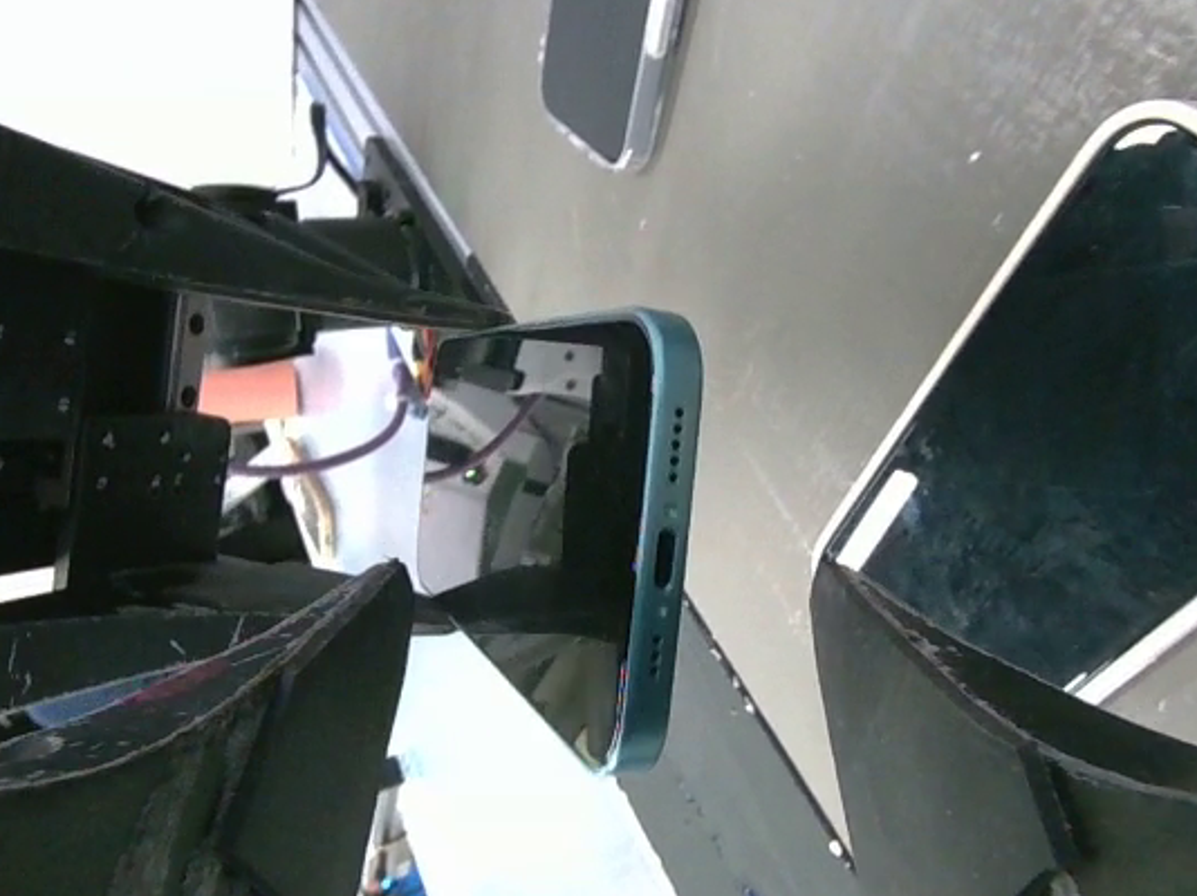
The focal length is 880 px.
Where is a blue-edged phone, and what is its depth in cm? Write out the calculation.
Location: (561, 420)
Endpoints: (539, 710), (571, 319)
Span in the image = √((571 - 539)² + (710 - 319)²) = 392 px
Physical span ≈ 6.9 cm
Distance from the camera = focal length × physical span / span in the image = 880 × 6.9 / 392 = 15.5 cm
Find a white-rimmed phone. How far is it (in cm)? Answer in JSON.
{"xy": [1124, 442], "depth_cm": 16.8}
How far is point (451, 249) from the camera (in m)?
0.48
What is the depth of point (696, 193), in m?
0.29
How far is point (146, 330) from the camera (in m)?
0.23
